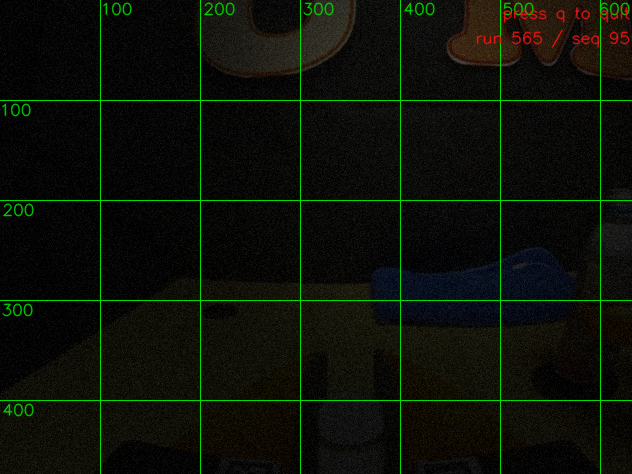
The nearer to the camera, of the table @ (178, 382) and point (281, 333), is the table @ (178, 382).
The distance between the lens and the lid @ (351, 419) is 4.1 inches.
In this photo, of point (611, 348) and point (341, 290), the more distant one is point (341, 290).
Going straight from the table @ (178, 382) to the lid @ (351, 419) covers 13.3 inches.
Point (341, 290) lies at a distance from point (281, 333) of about 6.9 inches.
